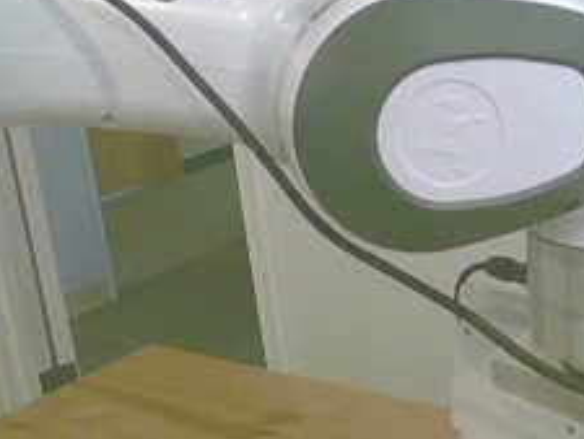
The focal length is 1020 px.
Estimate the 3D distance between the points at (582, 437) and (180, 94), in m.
0.218
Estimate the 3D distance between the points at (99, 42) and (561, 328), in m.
0.214
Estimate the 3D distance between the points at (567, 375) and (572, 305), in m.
0.044
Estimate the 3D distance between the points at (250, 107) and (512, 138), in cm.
14.7
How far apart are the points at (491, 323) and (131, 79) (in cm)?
18.7
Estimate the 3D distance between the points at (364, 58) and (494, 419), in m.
0.211
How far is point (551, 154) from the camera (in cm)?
32.1
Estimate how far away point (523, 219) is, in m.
0.335
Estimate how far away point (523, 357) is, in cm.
43.5
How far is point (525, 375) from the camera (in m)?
0.440
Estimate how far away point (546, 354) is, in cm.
42.2
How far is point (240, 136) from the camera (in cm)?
44.3
